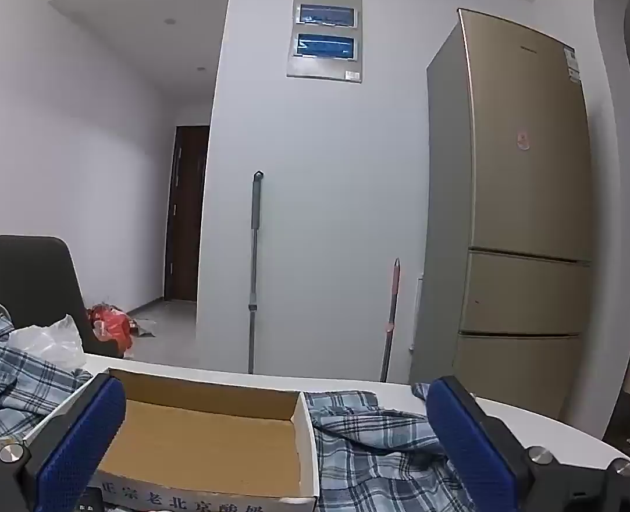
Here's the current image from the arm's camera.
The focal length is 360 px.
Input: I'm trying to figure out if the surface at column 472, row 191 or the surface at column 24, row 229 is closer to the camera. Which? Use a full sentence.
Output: Of the two, the surface at column 472, row 191 and the surface at column 24, row 229, the one nearest the camera is the surface at column 472, row 191.
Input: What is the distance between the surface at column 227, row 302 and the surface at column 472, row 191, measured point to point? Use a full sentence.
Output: A string stretched from the surface at column 227, row 302 to the surface at column 472, row 191 would measure 1.05 m.
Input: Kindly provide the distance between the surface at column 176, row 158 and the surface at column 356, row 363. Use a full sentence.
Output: Between the surface at column 176, row 158 and the surface at column 356, row 363, the distance is 3.63 m.
